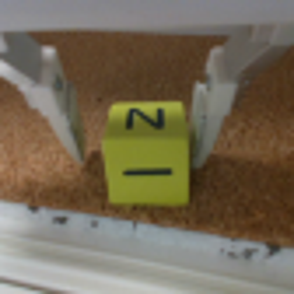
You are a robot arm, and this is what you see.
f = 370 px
gripper aperture needed for the block at (145,145)?
0.033 m

What's the depth to the block at (145,145)?
0.148 m

